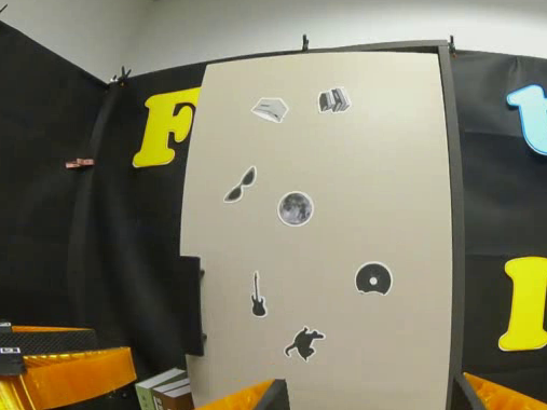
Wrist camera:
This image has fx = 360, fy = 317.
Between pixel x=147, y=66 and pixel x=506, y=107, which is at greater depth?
Pixel x=147, y=66 is the more distant one.

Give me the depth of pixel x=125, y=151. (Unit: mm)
It's roughly 1001 millimeters from the lens.

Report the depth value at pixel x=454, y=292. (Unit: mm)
Close to 349 millimeters.

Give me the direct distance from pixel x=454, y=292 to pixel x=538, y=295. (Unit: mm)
Looks like 613 millimeters.

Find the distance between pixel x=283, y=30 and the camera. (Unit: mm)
Close to 1204 millimeters.

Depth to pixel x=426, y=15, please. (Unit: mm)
1027 millimeters from the camera.

